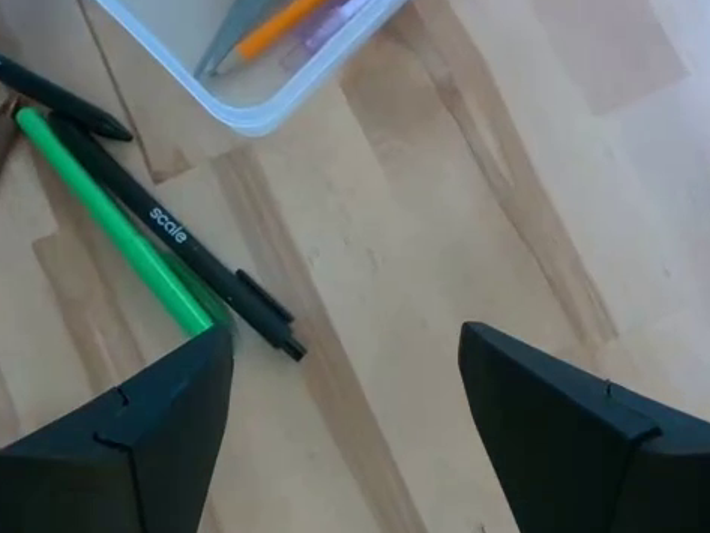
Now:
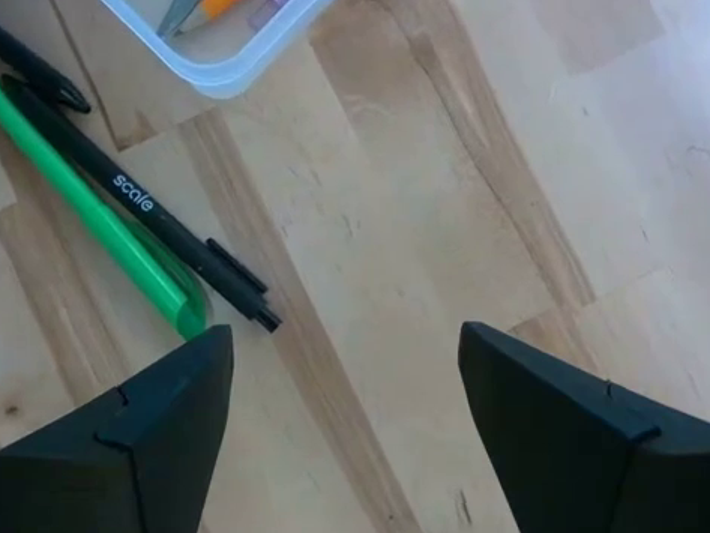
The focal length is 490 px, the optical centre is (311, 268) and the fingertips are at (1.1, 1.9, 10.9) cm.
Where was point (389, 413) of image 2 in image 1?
[411, 446]
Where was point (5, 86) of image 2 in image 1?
[51, 123]
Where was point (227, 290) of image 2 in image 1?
[255, 319]
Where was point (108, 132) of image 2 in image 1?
[146, 167]
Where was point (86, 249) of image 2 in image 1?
[122, 278]
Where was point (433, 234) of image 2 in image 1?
[456, 269]
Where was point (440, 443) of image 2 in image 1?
[460, 475]
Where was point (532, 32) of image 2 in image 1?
[555, 74]
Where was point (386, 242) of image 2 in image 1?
[410, 276]
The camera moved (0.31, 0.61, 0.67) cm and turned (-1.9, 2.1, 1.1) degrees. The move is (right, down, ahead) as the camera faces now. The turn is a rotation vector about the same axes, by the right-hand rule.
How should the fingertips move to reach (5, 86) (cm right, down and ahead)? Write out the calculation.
Same point in image 1: (51, 123)
Lens distortion: small
Without the rotation = (51, 123) rotated by (1.9, -2.1, -1.1) degrees = (22, 107)
Parallax in y = 107 - 86 = 21 px
Pixels from centre = 107 - 268 = -161 px
Depth = (focal length · move down - pixels from centre · move ahead) / parallax = (490 · 0.61 - (-161) · 0.67) / 21 = (298.9 - (-107.87)) / 21 = 406.77 / 21 = 19.4 cm
Right of the camera ≈ -12.3 cm
Down from the camera ≈ -7.3 cm
From the fingertips = (right, down, depth) - fingertips = (-12.3, -7.3, 19.4) - (1.1, 1.9, 10.9) = (-13.4, -9.2, 8.5) cm
Is that point where the fingertips would close? no
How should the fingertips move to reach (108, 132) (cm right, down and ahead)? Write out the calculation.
Same point in image 1: (146, 167)
Lens distortion: small
Without the rotation = (146, 167) rotated by (1.9, -2.1, -1.1) degrees = (122, 152)
Parallax in y = 152 - 132 = 20 px
Pixels from centre = 152 - 268 = -116 px
Depth = (focal length · move down - pixels from centre · move ahead) / parallax = (490 · 0.61 - (-116) · 0.67) / 20 = (298.9 - (-77.72)) / 20 = 376.62 / 20 = 18.8 cm
Right of the camera = (x - centre x) · depth / focal length = (108 - 311) · 18.8 / 490 = -7.8 cm
Down from the camera = (y - centre y) · depth / focal length = (132 - 268) · 18.8 / 490 = -5.2 cm
From the fingertips = (right, down, depth) - fingertips = (-7.8, -5.2, 18.8) - (1.1, 1.9, 10.9) = (-8.9, -7.1, 7.9) cm
Is that point where the fingertips would close? no
